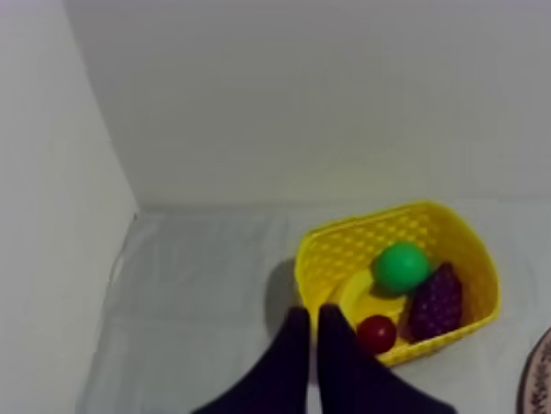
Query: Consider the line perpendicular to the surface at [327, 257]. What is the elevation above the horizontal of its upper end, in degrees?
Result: 17
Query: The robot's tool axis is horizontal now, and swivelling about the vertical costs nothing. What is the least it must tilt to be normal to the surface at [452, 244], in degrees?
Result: 7
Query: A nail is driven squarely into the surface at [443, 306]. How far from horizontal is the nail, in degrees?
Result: 80
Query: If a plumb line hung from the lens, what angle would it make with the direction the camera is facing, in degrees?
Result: 43
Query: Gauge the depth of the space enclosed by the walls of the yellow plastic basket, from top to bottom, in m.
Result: 0.094
